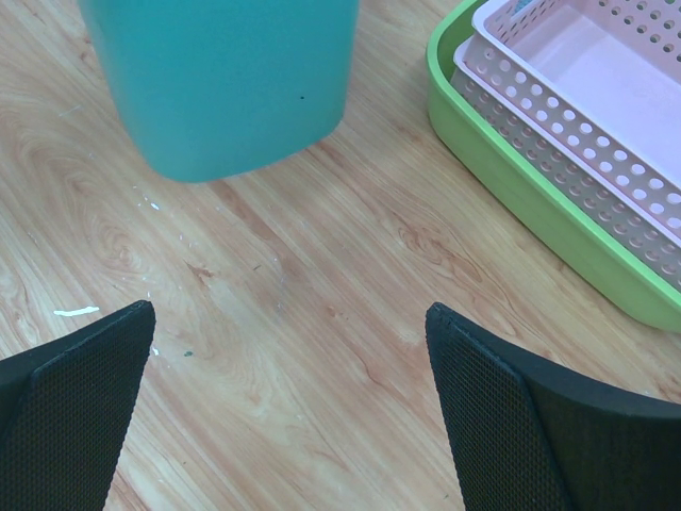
Prompt: Estimate the distance that separates point (602, 308) and point (136, 119). Answer in cm. A rough figure will do. Spell it out.
Response: Forty-one centimetres

Prompt: Is it more than 17 centimetres from the camera to point (199, 216)?
Response: Yes

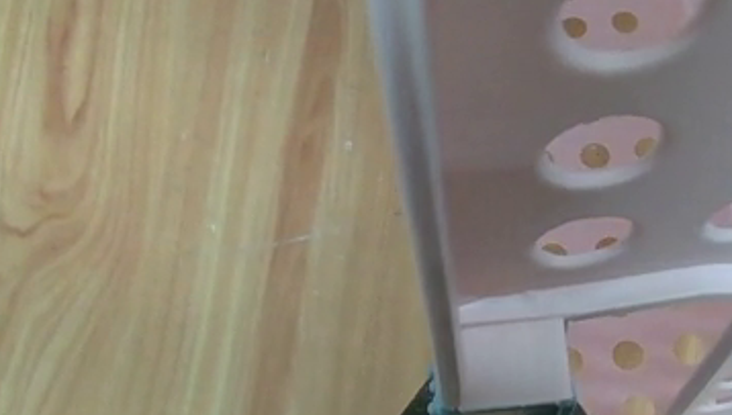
Prompt: Estimate the distance that separates point (7, 369) and point (608, 95). Answer in cm. A rough figure will do. Spell it out.
Response: Thirty-one centimetres

Prompt: Is it more than 19 centimetres from the camera to point (7, 369)?
Response: Yes

